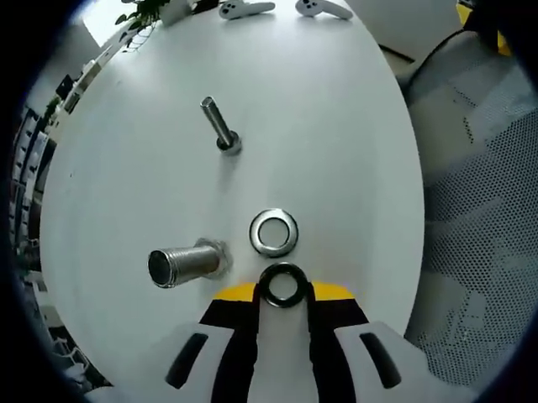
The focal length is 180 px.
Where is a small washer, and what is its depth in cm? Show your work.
Position in the image: (279, 214)
Edge pixels: (274, 208), (274, 257)
Span in the image = 257 - 208 = 49 px
True span ≈ 3.7 cm
Depth = focal length * true span / span in the image = 180 * 3.7 / 49 = 13.6 cm
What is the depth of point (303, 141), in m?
0.148
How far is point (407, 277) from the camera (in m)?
0.120
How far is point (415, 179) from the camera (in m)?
0.137
